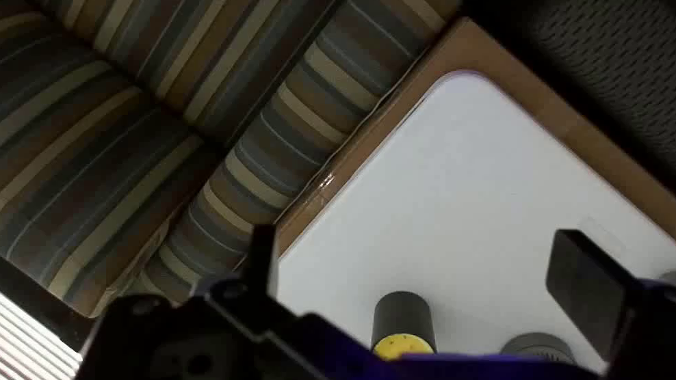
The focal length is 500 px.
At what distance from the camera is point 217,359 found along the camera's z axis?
0.375ft

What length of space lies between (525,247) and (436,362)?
66.2cm

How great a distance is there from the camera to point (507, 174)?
0.675 metres

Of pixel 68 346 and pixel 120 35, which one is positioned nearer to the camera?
pixel 120 35

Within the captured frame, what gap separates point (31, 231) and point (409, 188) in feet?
1.858

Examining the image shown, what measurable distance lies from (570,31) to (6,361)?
1270mm

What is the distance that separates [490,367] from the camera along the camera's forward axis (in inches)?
3.74

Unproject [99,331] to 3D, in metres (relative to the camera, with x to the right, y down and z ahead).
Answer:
(-0.047, 0.028, 0.098)

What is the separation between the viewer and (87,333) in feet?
3.782

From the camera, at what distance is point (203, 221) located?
821mm

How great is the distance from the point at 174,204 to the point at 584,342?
0.680m

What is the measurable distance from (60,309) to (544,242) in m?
1.038

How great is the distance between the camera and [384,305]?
0.741 m

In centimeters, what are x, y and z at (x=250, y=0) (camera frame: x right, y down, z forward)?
(-15.6, -33.9, 89.1)

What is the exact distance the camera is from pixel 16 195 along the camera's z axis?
2.469 ft

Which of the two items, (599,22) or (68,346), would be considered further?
(68,346)

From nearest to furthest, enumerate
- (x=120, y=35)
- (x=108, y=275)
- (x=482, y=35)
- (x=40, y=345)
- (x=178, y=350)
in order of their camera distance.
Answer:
(x=178, y=350), (x=482, y=35), (x=108, y=275), (x=120, y=35), (x=40, y=345)

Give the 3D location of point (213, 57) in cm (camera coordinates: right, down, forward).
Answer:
(-23.3, -25.0, 93.5)

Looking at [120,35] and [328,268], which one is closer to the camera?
[328,268]

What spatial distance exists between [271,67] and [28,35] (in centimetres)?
43.8

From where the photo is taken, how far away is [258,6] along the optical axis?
89.4cm

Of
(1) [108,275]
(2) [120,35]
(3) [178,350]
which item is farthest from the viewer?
(2) [120,35]

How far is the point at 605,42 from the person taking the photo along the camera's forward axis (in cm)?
65.6
